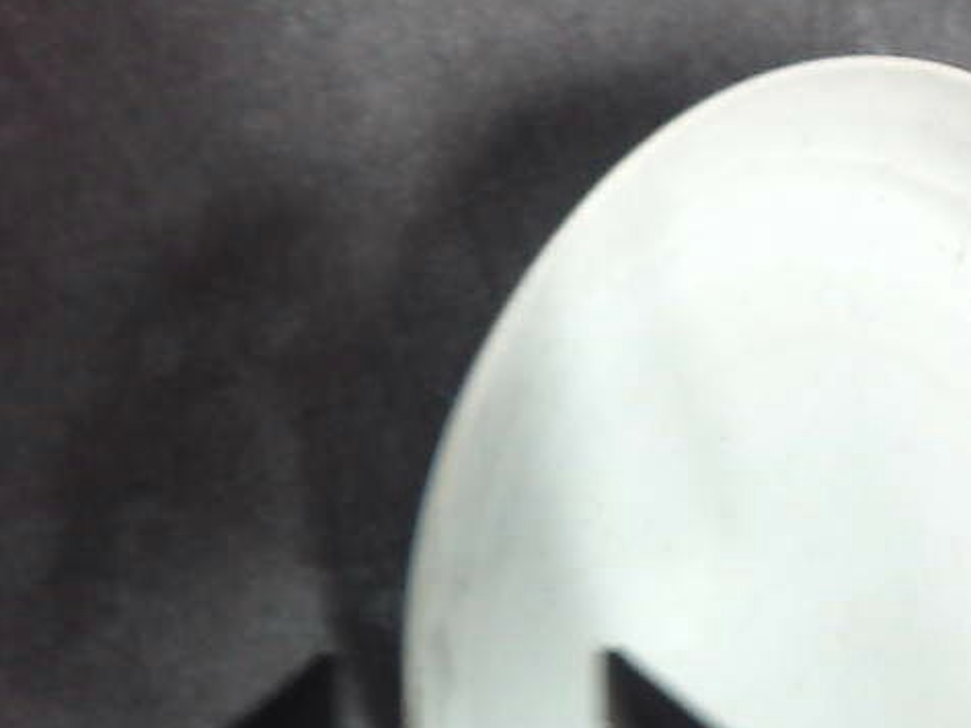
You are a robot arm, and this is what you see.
the white plate at (785, 474) ahead of fingertips along the approach axis = 3 inches.
